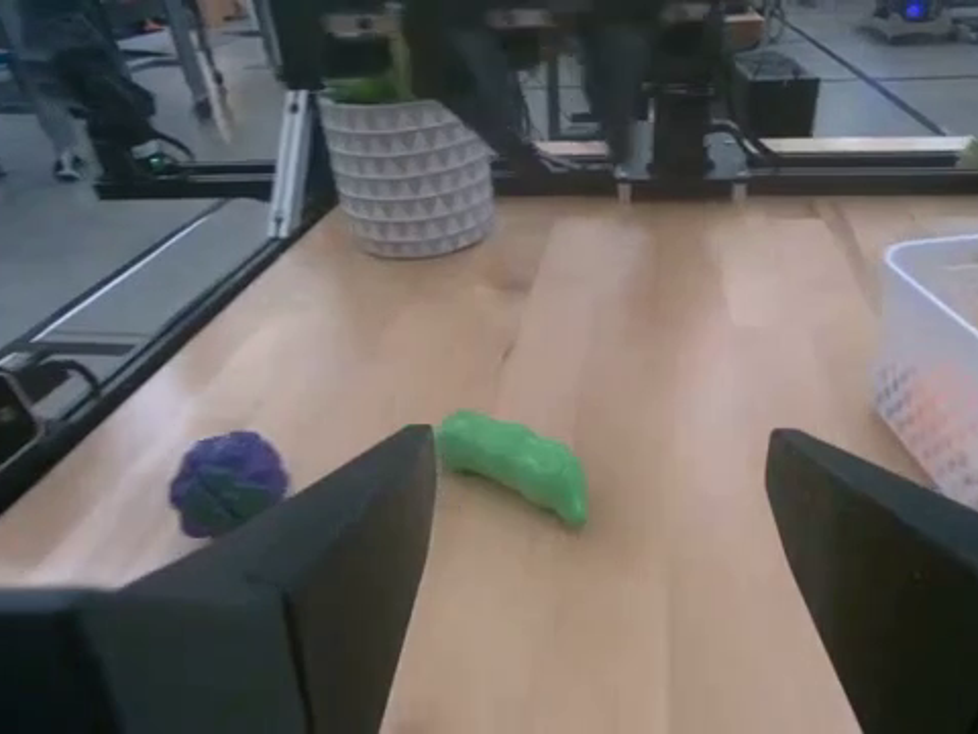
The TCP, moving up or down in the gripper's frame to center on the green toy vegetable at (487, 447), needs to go 4 inches down.
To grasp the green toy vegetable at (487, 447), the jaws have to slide left.
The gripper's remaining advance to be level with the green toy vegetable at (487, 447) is 7 inches.
